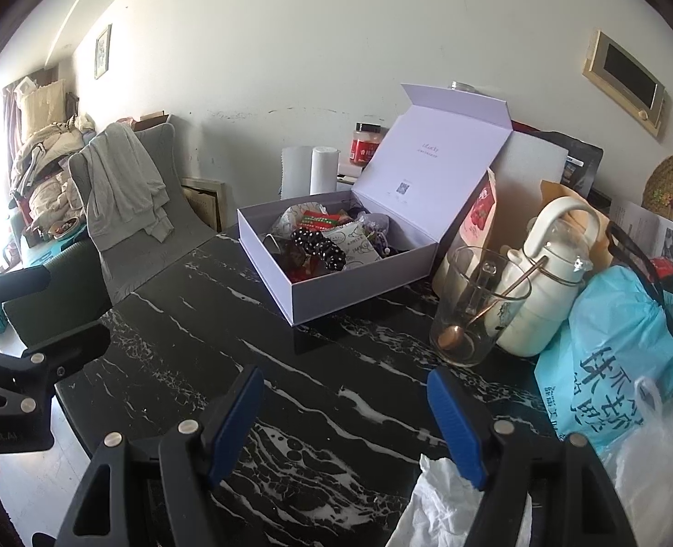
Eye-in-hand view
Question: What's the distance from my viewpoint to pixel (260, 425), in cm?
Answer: About 21.6 centimeters

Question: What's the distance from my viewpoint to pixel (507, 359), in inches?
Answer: About 11.4 inches

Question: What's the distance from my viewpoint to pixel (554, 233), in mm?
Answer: About 225 millimeters

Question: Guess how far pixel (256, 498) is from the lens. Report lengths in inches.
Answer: About 6.4 inches

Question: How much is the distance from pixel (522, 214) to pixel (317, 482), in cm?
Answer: About 40.7 centimeters

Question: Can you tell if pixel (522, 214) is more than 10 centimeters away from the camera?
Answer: Yes

